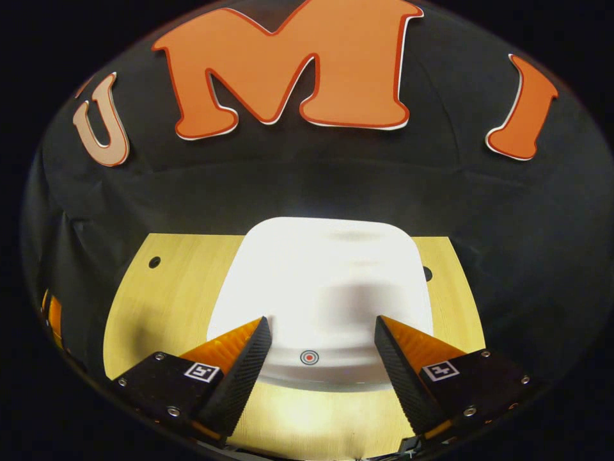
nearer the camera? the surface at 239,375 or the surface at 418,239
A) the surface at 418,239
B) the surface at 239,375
B)
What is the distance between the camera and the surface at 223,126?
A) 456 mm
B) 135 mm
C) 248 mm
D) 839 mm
C)
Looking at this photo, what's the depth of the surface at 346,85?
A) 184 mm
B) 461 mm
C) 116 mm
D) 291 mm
A)
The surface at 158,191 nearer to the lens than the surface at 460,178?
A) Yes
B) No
B)
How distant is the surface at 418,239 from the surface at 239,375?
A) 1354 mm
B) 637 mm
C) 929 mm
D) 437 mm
B)
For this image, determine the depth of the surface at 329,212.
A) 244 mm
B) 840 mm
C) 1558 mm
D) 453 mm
D)
